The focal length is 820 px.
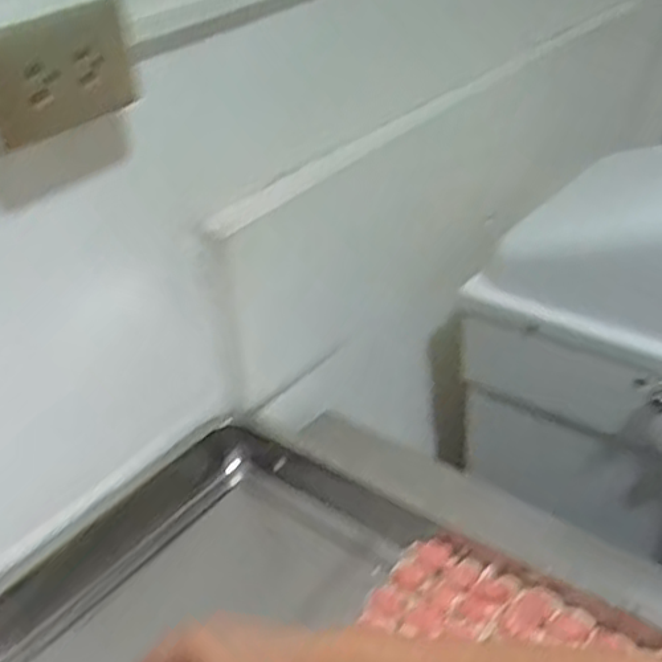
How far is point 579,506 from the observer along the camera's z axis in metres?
0.950

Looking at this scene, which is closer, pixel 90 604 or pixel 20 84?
pixel 20 84

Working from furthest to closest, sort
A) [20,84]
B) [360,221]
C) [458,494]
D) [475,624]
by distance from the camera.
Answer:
1. [360,221]
2. [458,494]
3. [475,624]
4. [20,84]

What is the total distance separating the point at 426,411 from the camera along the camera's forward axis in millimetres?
1023

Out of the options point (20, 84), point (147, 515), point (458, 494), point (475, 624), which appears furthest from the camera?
point (147, 515)

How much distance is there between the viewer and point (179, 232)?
73.7cm

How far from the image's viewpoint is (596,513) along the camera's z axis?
0.939 meters

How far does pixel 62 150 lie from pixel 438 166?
0.570 meters

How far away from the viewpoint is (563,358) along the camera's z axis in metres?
0.879

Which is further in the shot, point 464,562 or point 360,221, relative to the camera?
point 360,221

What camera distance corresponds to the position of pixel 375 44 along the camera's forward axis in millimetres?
1154

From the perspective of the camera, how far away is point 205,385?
793mm

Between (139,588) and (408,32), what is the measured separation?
2.961ft

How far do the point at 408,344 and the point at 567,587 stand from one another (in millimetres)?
416

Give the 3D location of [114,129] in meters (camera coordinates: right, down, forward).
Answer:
(-0.167, -0.156, 0.621)

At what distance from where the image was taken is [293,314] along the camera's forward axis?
39.88 inches

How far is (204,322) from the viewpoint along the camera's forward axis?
2.543ft

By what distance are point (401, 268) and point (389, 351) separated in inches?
4.46

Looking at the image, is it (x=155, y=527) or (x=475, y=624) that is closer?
(x=475, y=624)

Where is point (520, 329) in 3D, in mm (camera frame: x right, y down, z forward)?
(207, -2, 897)

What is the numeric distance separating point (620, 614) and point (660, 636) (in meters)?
0.028

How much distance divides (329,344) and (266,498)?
0.279m

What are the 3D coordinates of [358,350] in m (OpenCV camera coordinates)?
(0.034, 0.024, 1.015)
